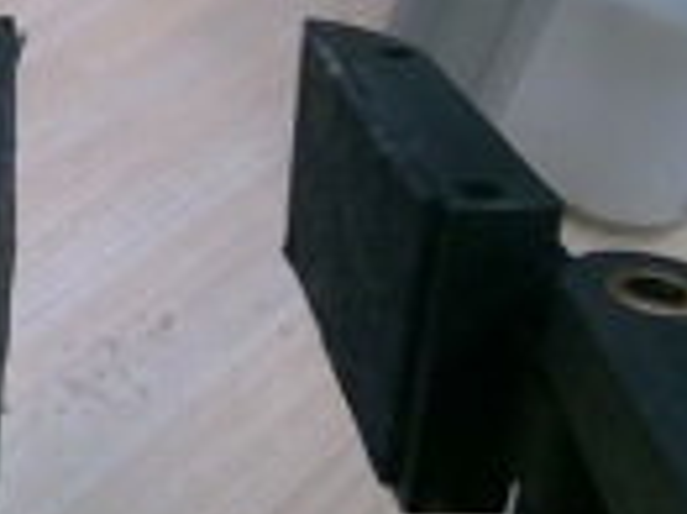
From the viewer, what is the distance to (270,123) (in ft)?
0.797

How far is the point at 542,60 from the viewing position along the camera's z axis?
0.689ft

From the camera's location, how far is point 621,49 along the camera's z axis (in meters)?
0.203

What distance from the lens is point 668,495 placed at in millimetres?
67

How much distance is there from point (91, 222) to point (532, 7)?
94mm

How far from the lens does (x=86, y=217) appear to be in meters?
0.220

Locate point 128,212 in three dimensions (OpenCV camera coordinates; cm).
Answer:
(-4.3, -0.9, 22.3)

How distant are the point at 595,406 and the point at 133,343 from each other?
0.140m

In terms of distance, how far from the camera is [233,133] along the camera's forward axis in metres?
0.240

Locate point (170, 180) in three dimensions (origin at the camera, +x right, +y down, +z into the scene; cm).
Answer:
(-3.5, -1.5, 22.9)

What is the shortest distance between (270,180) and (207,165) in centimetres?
1.3

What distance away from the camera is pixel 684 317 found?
0.080m

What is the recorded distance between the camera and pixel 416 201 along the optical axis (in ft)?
0.277

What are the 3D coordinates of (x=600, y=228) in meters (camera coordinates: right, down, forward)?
(0.049, -0.006, 0.242)

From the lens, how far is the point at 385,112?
96 millimetres

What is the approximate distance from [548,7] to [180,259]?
0.085m
